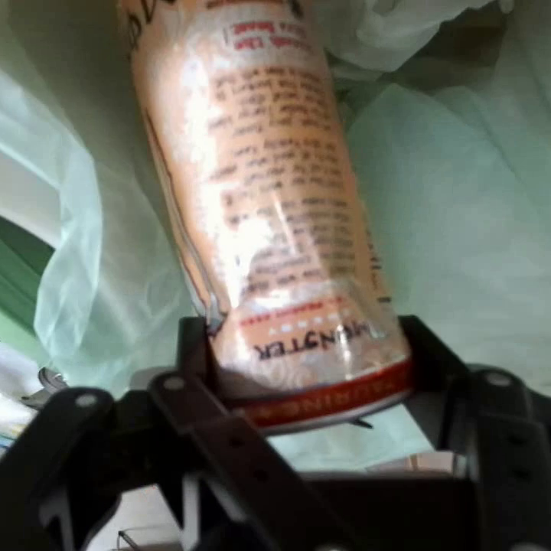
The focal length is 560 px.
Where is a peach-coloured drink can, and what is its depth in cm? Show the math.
Position in the image: (273, 192)
Endpoints: (172, 227), (354, 175)
Size in pixels = √((354 - 172)² + (227 - 175)²) = 189 px
Physical size ≈ 5.0 cm
Depth = focal length · physical size / size in pixels = 560 · 5.0 / 189 = 14.8 cm
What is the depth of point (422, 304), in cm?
20.7
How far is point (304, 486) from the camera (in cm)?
8.4
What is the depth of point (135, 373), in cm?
15.0
